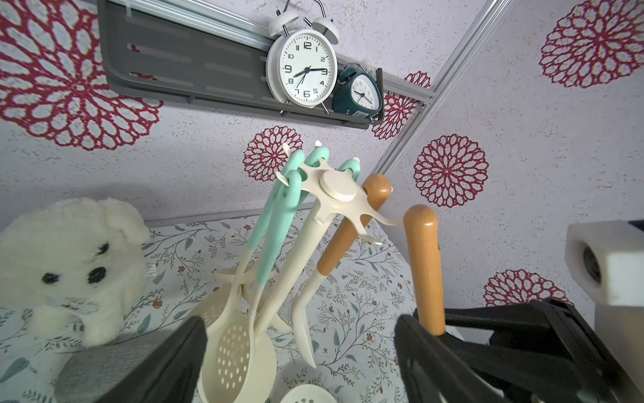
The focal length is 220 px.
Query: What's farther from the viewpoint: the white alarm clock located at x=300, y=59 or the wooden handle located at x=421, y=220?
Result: The white alarm clock.
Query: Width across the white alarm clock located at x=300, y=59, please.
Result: I'd say 0.110 m.
